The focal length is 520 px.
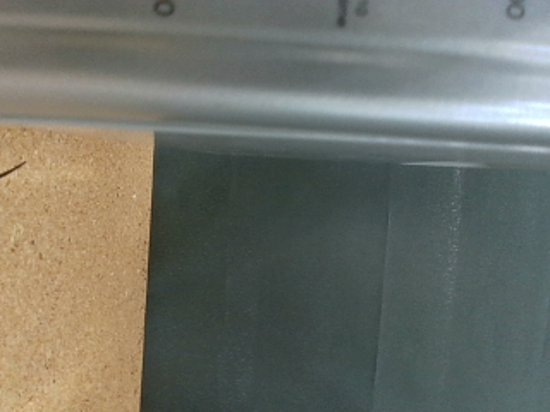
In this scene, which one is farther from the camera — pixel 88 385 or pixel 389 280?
pixel 389 280

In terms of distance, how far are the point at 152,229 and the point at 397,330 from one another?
214mm

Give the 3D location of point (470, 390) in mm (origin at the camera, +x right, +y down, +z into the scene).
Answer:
(146, 146, 414)

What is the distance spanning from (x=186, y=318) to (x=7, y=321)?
0.203 metres

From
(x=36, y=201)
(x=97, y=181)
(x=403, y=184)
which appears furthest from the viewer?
(x=403, y=184)

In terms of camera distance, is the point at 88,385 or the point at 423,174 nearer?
the point at 88,385

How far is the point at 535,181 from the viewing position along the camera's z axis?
1.310ft

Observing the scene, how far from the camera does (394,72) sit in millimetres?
71

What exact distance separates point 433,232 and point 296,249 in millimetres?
108

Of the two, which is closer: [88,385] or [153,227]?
[88,385]

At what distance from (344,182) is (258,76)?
1.136 feet

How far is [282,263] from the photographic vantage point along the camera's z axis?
1.386ft

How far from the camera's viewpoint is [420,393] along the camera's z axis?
419 millimetres

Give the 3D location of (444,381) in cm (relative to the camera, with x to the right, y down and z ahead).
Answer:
(12.6, 14.0, 41.6)

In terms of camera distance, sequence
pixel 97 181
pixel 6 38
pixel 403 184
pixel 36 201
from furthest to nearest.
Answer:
pixel 403 184, pixel 97 181, pixel 36 201, pixel 6 38

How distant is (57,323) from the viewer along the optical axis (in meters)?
0.290

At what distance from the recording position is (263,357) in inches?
16.93

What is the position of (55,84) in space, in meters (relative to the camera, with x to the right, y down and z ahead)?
(-0.030, -0.016, 0.070)

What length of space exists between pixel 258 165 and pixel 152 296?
14.1 centimetres

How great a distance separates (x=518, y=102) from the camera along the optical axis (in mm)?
73

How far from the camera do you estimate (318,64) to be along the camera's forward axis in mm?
70

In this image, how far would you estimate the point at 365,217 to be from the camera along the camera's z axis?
1.354 feet

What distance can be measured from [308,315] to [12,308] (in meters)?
0.234
